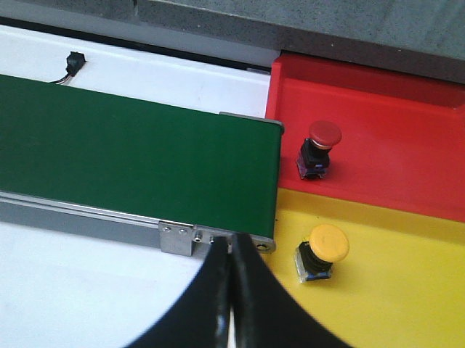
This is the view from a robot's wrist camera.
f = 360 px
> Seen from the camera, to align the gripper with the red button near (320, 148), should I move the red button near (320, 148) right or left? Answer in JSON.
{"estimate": "left"}
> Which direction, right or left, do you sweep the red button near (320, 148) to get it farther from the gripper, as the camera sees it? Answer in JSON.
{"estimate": "right"}
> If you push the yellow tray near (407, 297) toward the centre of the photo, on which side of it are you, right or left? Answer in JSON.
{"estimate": "right"}
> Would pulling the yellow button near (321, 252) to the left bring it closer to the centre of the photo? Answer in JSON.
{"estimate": "yes"}
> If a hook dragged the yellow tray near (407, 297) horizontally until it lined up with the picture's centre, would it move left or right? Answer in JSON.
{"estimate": "left"}
